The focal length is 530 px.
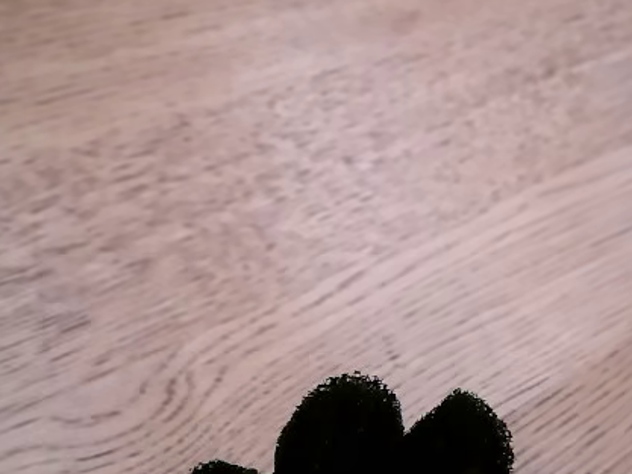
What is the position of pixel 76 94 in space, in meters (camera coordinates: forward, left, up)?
(0.198, 0.083, 0.050)

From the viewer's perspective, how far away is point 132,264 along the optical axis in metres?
0.19

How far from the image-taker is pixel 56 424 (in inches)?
6.73

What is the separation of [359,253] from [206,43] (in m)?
0.10

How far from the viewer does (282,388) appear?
0.596 ft

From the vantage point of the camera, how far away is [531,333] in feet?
0.63

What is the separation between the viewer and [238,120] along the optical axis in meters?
0.20

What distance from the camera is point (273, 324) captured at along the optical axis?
0.612ft

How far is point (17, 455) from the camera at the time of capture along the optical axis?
0.551 feet

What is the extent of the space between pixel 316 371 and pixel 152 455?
55mm

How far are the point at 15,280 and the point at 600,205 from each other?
21.7 cm

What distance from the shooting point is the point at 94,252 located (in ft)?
0.61

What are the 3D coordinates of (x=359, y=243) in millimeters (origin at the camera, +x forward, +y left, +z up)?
(196, -17, -2)

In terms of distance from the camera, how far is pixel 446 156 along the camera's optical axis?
20.9 cm

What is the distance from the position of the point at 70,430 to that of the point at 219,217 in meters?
0.08

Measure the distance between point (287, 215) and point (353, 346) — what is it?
0.174 ft

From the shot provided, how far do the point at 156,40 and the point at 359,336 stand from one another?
0.14 meters

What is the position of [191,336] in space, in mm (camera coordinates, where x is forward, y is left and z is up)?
(182, 40, -33)
